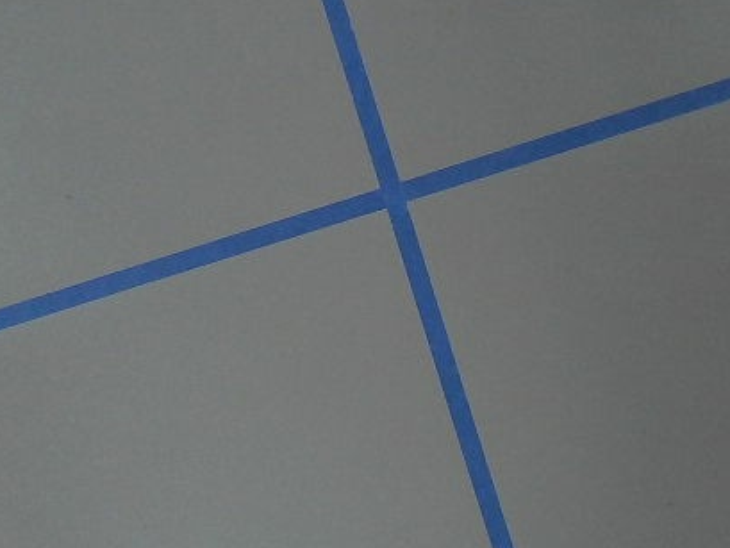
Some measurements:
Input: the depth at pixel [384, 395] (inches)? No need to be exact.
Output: 16
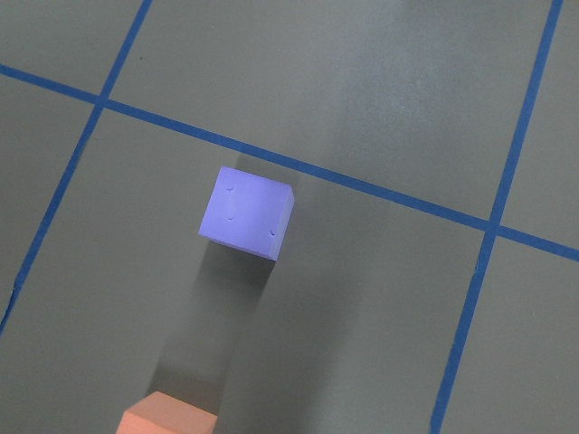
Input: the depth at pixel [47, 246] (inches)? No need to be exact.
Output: 16
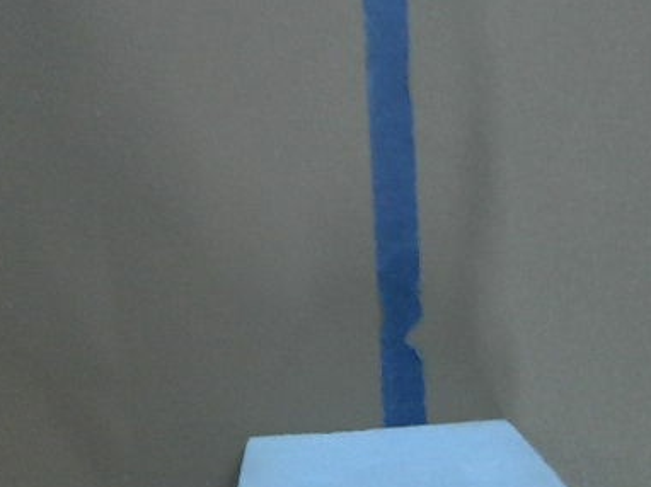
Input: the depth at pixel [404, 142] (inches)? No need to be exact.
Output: 7
